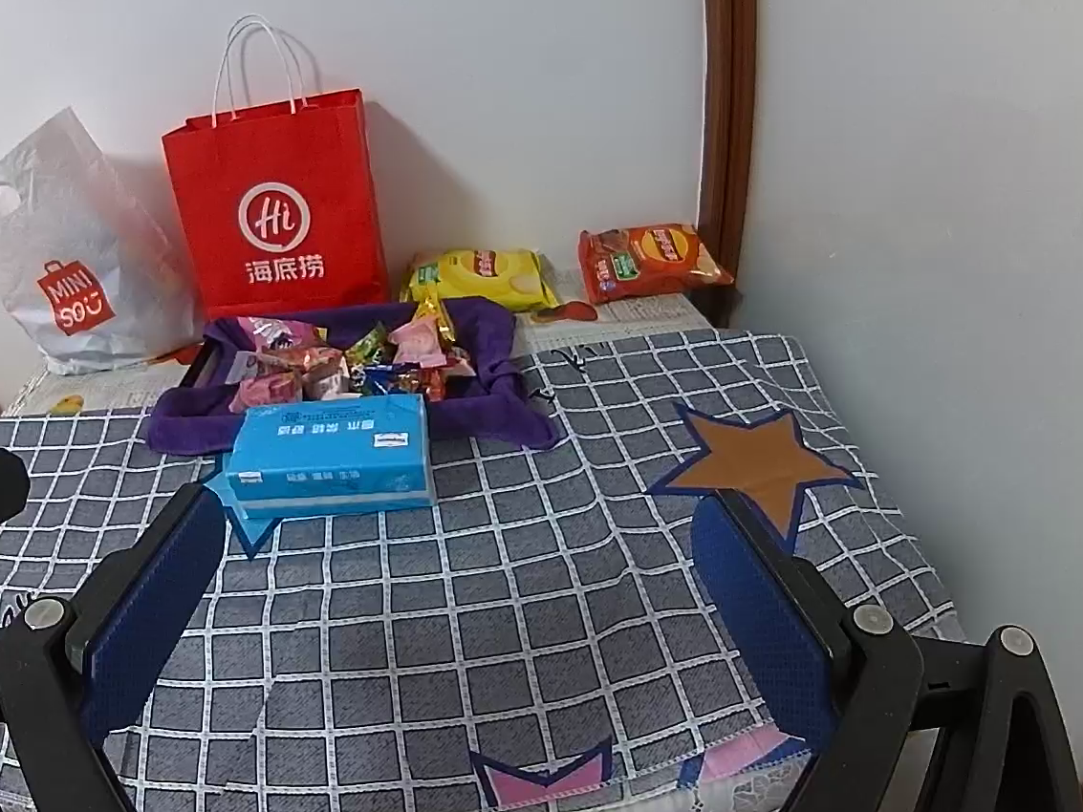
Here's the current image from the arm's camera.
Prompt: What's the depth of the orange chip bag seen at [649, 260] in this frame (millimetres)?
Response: around 738 millimetres

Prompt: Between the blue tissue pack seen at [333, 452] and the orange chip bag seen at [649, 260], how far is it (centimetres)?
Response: around 49.5 centimetres

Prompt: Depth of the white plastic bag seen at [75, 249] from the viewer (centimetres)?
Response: around 57.3 centimetres

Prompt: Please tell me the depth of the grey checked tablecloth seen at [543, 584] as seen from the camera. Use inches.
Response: around 14.5 inches

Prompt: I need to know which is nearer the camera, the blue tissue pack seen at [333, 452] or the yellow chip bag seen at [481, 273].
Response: the blue tissue pack

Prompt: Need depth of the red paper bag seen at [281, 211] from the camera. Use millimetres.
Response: around 634 millimetres

